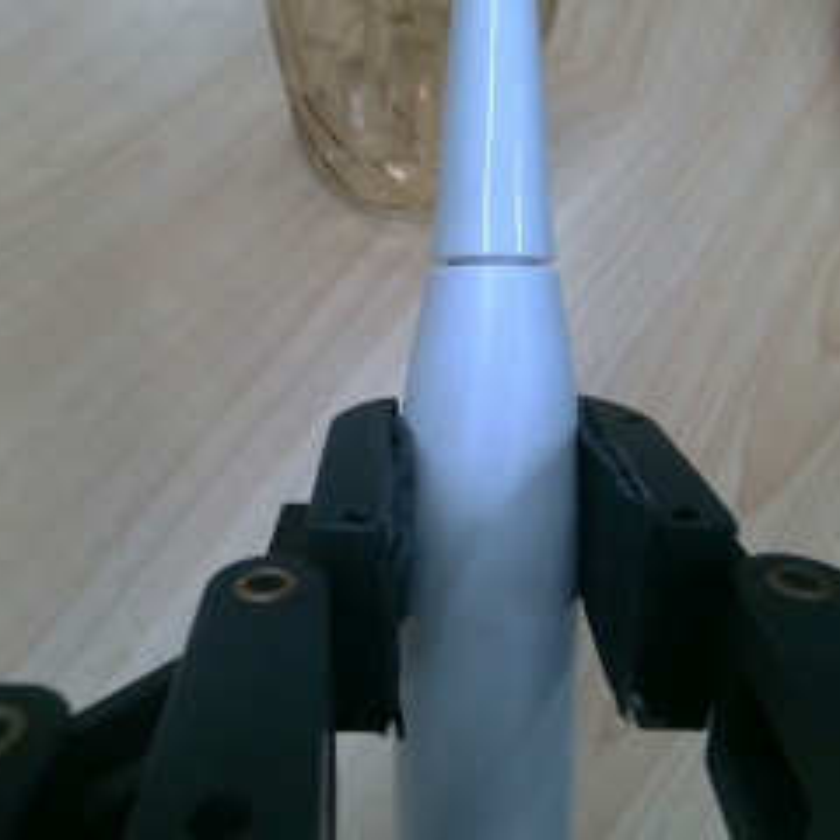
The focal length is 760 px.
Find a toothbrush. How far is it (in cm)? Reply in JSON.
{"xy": [491, 383], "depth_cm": 9.4}
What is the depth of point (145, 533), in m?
0.203
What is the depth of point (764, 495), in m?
0.207
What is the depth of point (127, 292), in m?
0.224
